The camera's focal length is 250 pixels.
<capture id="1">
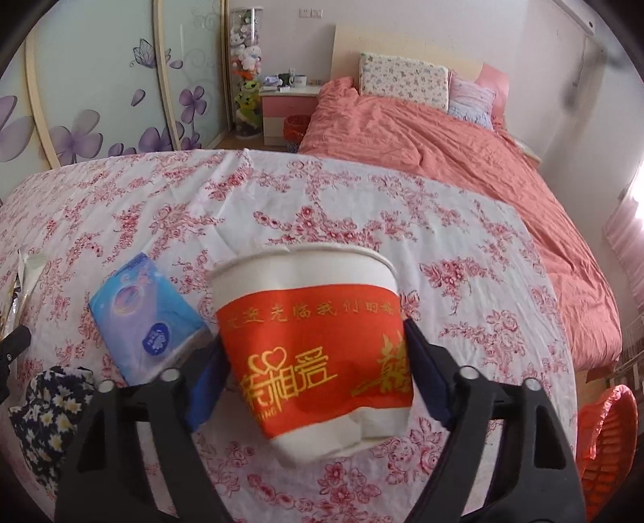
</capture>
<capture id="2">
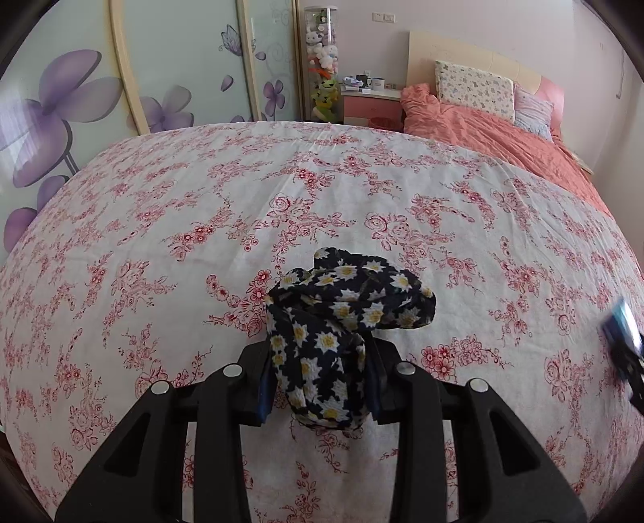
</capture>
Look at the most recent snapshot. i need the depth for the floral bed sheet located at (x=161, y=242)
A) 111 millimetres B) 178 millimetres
B)
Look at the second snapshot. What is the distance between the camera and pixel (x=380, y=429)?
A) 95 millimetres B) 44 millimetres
A)
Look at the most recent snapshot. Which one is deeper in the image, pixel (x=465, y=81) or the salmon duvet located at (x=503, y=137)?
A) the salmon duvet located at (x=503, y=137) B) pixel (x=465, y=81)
B)
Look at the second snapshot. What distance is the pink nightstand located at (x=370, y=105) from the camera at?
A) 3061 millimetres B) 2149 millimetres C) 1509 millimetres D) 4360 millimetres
C)
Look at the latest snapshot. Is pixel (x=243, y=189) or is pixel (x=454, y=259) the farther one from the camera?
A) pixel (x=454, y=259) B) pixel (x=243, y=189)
B)
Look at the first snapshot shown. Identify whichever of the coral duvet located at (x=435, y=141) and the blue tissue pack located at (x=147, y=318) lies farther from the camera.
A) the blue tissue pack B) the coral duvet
B)
